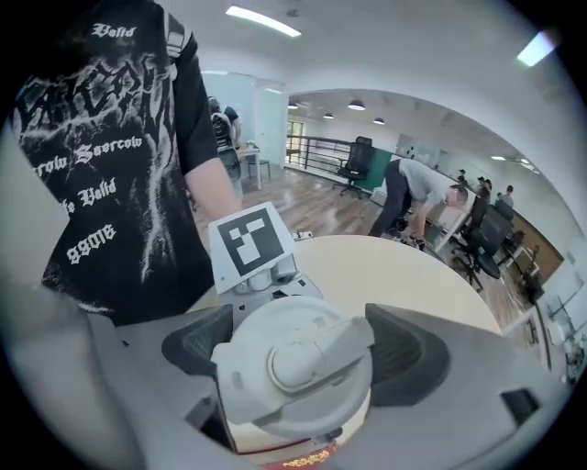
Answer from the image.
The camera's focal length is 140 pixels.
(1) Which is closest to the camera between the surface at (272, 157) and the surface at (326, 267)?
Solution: Looks like the surface at (326, 267).
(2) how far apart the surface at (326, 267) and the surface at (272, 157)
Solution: approx 4228mm
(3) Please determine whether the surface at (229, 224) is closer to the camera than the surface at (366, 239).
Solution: Yes.
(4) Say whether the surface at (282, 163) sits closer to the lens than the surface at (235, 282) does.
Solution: No.
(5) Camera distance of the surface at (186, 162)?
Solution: The depth is 223mm.
